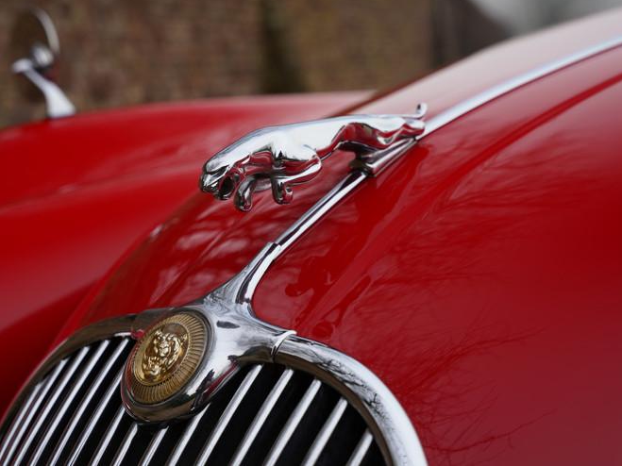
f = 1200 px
(1) Could you tell me how long the chrome side mirror is in the real world? Answer in centimetres. A rough figure will do. Say it as you would aloud.
Solution: sixteen centimetres
(2) Camera-wise, the chrome side mirror or the vertical grille slat located at 88,400, which is closer?
Solution: the vertical grille slat
(3) Give me a length estimate for the round gold badge. Answer in centimetres. A rough figure will do. Say it as you would aloud.
Solution: seven centimetres
